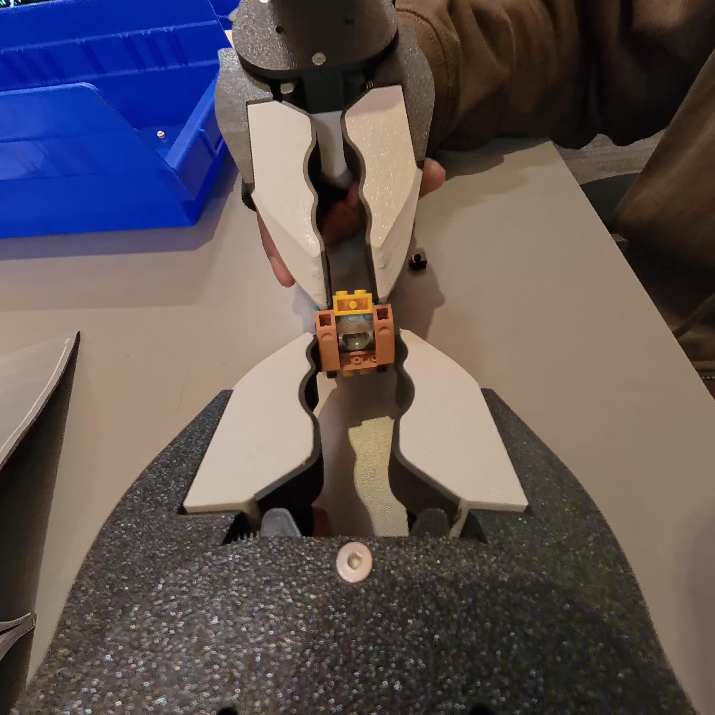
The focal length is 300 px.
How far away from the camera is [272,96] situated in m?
0.130

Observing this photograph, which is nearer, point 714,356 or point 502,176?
point 714,356

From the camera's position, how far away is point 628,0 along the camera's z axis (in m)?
0.208

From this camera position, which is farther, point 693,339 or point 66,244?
point 66,244

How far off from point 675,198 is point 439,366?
222mm

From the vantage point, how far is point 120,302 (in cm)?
23.0

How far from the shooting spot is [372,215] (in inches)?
4.69

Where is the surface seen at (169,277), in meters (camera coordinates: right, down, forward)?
(-0.149, -0.063, 0.237)

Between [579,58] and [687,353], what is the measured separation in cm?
24.4

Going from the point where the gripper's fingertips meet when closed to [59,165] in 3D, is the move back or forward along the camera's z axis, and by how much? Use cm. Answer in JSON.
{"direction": "forward", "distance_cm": 6.8}

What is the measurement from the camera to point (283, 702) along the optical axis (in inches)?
1.46

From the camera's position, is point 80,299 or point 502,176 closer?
point 80,299

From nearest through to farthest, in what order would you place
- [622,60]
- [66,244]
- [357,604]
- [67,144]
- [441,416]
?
1. [357,604]
2. [441,416]
3. [67,144]
4. [622,60]
5. [66,244]

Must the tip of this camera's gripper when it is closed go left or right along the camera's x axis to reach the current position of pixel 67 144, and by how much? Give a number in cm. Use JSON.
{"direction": "left", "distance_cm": 19.1}

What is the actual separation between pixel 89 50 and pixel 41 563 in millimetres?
457

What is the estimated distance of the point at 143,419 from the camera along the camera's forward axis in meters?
0.180

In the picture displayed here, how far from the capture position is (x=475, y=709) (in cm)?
3.8

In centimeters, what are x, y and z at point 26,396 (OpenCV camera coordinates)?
(-20.0, 2.3, 18.2)

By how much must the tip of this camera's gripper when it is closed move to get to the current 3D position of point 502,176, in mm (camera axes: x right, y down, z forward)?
(125, -146, 113)

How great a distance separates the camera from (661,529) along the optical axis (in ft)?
0.428

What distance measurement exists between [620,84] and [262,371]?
0.353 metres

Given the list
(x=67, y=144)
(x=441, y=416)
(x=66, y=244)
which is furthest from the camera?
(x=66, y=244)

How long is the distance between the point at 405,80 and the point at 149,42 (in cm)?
34.3

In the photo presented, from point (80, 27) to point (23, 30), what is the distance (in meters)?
0.059

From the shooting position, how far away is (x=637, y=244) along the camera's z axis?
231 millimetres

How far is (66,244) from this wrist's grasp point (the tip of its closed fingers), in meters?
0.306

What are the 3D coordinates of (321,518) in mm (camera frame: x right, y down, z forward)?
(-17, 78, 146)
